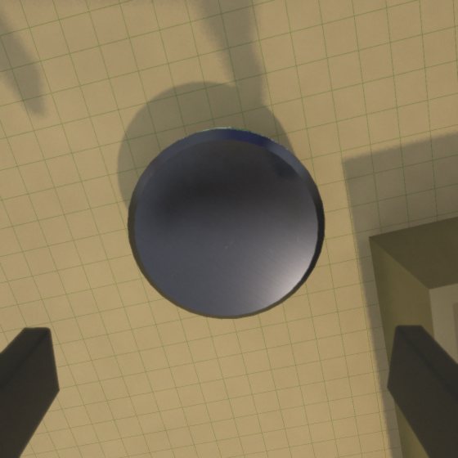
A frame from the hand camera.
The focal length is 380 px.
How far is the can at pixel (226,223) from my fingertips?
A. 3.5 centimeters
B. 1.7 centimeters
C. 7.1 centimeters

C

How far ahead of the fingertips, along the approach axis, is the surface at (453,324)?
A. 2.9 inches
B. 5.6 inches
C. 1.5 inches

C

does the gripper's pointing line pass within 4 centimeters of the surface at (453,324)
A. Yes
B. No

B

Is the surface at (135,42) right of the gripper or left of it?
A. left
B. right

A

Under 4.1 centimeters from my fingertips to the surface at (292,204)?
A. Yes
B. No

B

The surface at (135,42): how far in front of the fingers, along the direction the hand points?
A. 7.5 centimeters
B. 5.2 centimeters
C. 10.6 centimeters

C

